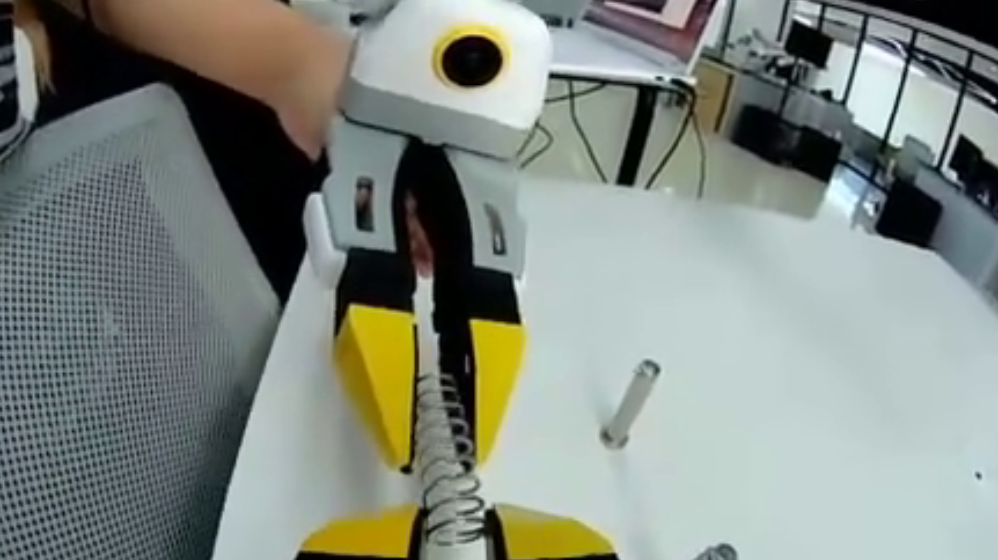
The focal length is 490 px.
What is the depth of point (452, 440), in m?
0.136
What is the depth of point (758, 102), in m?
3.678
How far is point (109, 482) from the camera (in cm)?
17.3
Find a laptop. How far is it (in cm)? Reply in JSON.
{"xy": [637, 33], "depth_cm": 61.3}
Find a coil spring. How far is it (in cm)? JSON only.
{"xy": [452, 498], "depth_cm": 12.7}
